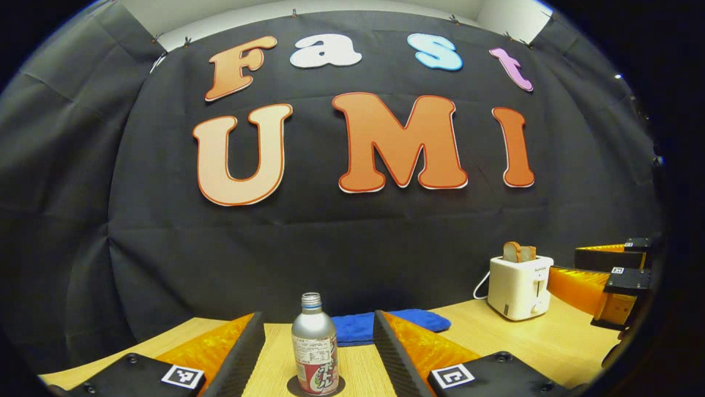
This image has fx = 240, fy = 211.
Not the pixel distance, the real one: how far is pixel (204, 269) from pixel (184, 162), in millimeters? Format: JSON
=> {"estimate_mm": 323}
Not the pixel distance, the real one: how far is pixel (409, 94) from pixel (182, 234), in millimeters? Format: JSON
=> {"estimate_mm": 731}
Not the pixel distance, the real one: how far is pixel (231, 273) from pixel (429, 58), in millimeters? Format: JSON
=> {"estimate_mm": 923}
